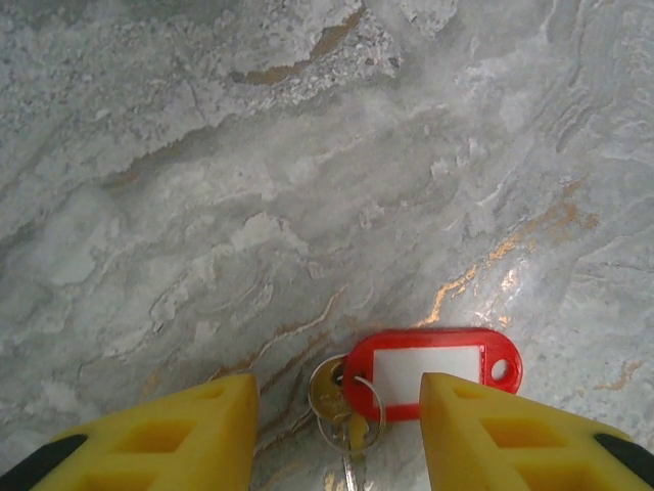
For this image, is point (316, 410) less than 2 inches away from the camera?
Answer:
no
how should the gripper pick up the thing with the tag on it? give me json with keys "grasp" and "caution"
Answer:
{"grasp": "close the fingers gently on the flat plastic tag", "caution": "the metal ring and keys can swing or snag, so lift slowly"}
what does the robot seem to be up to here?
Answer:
probably picking up some keys
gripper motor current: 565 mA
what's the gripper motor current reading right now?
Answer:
565 mA
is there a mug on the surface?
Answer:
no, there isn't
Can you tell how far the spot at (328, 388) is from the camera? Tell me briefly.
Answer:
3.9 inches or so.
